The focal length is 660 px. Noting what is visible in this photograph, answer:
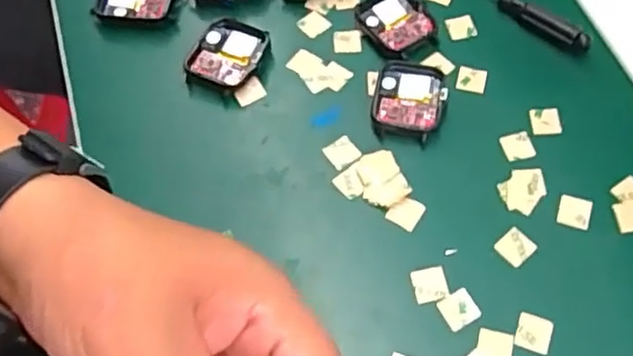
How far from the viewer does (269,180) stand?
0.34m

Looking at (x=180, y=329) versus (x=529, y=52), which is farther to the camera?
(x=529, y=52)

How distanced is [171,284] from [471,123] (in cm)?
19.2

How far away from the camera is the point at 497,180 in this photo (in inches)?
13.02

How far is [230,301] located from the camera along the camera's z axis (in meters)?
0.23

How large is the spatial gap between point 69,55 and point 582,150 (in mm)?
294

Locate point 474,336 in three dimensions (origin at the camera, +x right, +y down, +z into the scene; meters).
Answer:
(0.072, 0.072, 0.294)

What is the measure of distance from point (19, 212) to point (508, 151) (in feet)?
0.75

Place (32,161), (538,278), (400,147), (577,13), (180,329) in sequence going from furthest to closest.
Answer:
(577,13)
(400,147)
(538,278)
(32,161)
(180,329)

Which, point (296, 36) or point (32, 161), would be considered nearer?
point (32, 161)

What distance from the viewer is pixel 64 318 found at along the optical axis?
21.7 cm

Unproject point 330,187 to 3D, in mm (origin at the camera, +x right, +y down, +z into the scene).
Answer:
(8, 5, 336)

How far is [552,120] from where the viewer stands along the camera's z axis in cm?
34.5

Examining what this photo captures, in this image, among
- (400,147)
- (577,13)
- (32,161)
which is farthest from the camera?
(577,13)

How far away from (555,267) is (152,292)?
18.9cm

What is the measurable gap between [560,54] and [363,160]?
0.13 meters

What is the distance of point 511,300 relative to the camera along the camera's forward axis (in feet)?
0.98

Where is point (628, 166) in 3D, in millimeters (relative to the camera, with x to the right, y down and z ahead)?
(164, -6, 330)

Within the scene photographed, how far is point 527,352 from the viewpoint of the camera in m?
0.29

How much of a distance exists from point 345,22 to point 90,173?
18.3 cm

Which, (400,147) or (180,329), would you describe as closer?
(180,329)

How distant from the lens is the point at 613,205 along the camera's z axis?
12.63 inches

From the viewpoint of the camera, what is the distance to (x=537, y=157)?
0.34m
